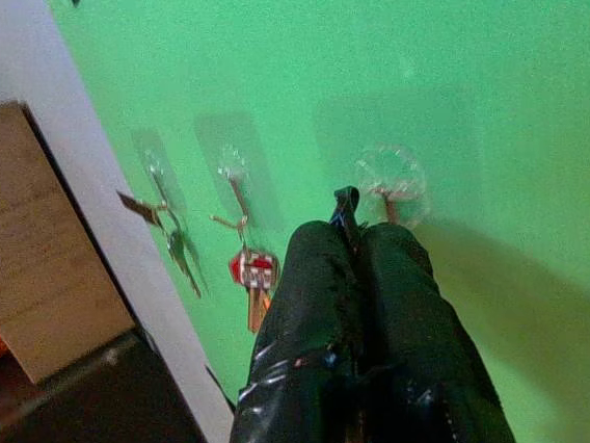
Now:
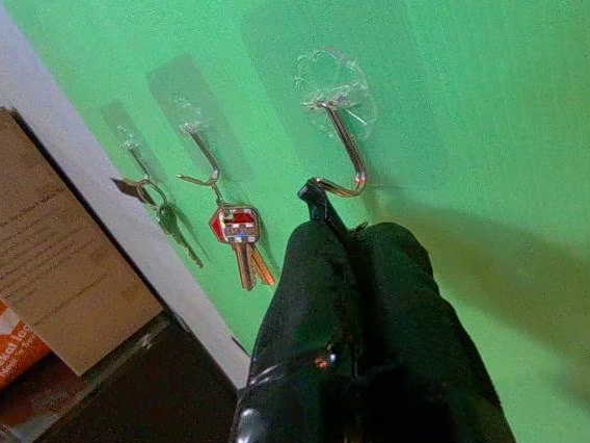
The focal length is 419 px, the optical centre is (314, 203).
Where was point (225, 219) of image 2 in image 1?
[246, 263]
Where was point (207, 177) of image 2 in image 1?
[236, 220]
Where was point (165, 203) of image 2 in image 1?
[178, 230]
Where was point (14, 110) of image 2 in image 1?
[25, 104]
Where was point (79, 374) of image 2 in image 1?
[34, 382]
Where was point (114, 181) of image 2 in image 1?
[120, 195]
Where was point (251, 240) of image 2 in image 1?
[267, 287]
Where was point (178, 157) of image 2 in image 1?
[204, 193]
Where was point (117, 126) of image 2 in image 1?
[145, 150]
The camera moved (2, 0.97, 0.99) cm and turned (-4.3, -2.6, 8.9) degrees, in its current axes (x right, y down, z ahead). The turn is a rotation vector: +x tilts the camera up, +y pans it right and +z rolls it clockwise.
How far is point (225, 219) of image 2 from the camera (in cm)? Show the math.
Match in image 1: (246, 263)
Lens distortion: small
With the camera's turn undone = (246, 263) rotated by (4.3, 2.6, -8.9) degrees = (273, 239)
Disparity in x = 273 - 225 = 48 px
Pixels from centre = 273 - 314 = -41 px
Depth = (focal length * move right - pixels from centre * move ahead) / disparity = (419 * 2 - (-41) * 0.99) / 48 = (838 - (-40.59)) / 48 = 878.59 / 48 = 18.3 cm
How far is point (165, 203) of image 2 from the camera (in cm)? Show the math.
Match in image 1: (178, 230)
Lens distortion: small
With the camera's turn undone = (178, 230) rotated by (4.3, 2.6, -8.9) degrees = (202, 217)
Disparity in x = 202 - 165 = 37 px
Pixels from centre = 202 - 314 = -112 px
Depth = (focal length * move right - pixels from centre * move ahead) / disparity = (419 * 2 - (-112) * 0.99) / 37 = (838 - (-110.88)) / 37 = 948.88 / 37 = 25.6 cm
